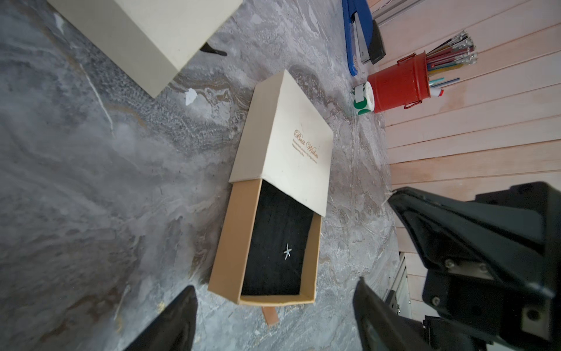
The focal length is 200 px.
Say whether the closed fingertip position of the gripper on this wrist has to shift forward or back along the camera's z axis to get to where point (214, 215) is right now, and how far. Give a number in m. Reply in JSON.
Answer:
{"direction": "forward", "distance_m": 0.042}

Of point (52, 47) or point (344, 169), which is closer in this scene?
point (52, 47)

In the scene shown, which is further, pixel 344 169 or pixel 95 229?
pixel 344 169

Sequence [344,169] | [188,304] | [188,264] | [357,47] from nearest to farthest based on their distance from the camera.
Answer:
[188,304], [188,264], [344,169], [357,47]

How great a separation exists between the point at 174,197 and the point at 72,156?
0.047m

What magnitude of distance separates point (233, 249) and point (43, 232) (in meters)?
0.083

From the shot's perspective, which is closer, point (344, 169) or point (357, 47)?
point (344, 169)

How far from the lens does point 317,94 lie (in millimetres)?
272

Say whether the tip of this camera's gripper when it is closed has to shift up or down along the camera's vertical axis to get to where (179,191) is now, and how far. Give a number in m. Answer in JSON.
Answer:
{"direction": "up", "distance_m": 0.043}

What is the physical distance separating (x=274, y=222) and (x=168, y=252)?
0.245ft

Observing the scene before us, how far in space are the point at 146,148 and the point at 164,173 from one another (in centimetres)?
1.6

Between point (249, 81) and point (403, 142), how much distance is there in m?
0.616

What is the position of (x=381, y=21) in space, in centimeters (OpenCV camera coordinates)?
(33.7, -46.9, 62.3)

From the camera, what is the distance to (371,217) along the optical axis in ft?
1.325

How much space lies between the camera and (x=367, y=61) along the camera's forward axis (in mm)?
371

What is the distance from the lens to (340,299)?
0.889 ft

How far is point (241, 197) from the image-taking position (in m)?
0.135

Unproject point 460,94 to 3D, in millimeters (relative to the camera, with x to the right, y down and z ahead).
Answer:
(504, -216, 534)

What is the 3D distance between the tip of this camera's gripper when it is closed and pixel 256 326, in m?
0.087

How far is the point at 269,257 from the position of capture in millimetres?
151

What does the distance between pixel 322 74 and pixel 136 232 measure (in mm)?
290

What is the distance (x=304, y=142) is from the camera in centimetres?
16.9

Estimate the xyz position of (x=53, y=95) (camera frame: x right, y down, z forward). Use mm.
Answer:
(-97, -34, 85)

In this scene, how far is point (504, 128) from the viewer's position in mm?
490

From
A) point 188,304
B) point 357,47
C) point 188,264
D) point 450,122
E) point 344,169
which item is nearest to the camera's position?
point 188,304

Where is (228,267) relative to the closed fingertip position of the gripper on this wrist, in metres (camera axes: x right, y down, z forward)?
(-0.029, 0.000, 0.025)

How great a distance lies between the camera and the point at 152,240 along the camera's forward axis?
108 mm
